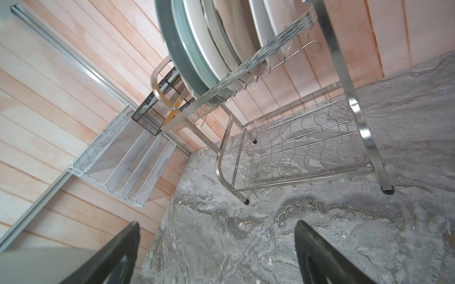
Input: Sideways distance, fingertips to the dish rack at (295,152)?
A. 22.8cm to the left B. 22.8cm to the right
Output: B.
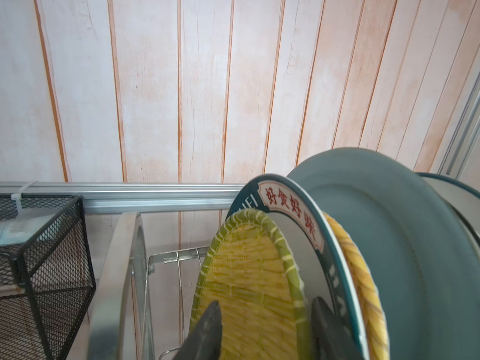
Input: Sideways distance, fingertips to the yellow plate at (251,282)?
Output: 1.0cm to the left.
